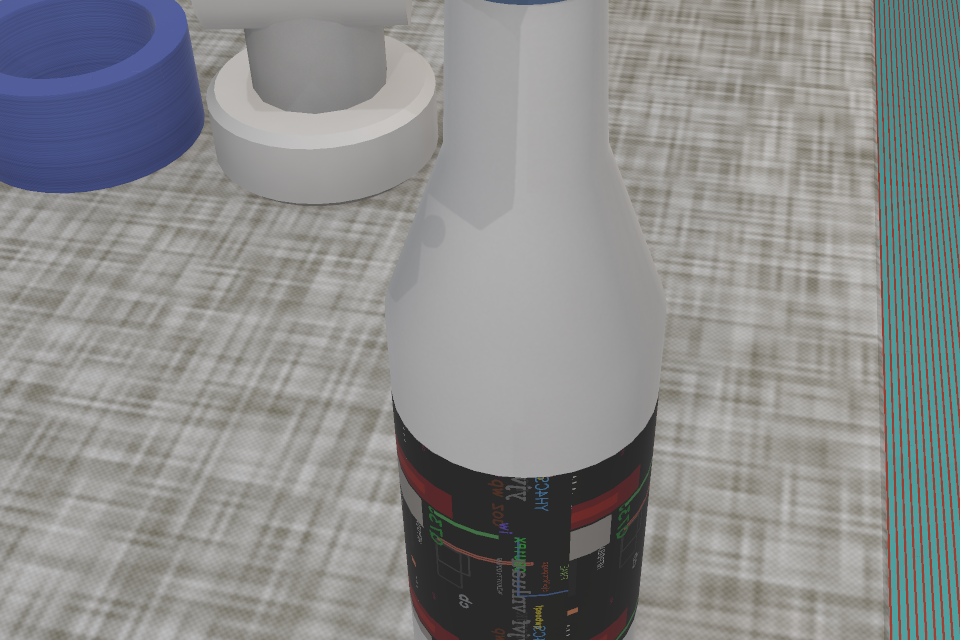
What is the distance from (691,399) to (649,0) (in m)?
0.30

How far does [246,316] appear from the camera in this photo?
0.48 metres

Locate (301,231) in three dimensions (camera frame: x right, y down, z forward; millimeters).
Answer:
(-73, -36, 522)

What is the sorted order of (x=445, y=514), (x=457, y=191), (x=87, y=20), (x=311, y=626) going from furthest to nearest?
(x=87, y=20), (x=311, y=626), (x=445, y=514), (x=457, y=191)

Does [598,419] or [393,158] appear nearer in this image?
[598,419]

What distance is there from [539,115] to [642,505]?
0.359ft

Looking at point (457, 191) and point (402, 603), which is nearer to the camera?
point (457, 191)

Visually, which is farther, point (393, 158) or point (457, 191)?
point (393, 158)

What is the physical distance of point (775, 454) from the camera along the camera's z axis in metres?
0.42

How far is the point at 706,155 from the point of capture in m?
0.56

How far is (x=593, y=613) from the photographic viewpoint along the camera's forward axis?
301mm

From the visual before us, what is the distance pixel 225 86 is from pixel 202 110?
0.05 meters

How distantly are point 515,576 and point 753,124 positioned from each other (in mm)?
347

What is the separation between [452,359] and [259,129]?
0.961 ft

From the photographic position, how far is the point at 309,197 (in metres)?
0.53

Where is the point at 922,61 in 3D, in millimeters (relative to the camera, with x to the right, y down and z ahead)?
(775, -453, 2224)

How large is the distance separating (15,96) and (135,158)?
2.17 inches

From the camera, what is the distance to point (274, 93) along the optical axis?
525 mm

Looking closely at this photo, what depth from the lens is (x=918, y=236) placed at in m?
1.84

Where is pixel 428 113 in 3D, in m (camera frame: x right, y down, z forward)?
(-0.022, -0.088, 0.539)

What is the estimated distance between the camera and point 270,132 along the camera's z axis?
0.52m

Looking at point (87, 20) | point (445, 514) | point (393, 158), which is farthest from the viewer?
point (87, 20)

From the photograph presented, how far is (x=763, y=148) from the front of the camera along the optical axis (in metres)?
0.56
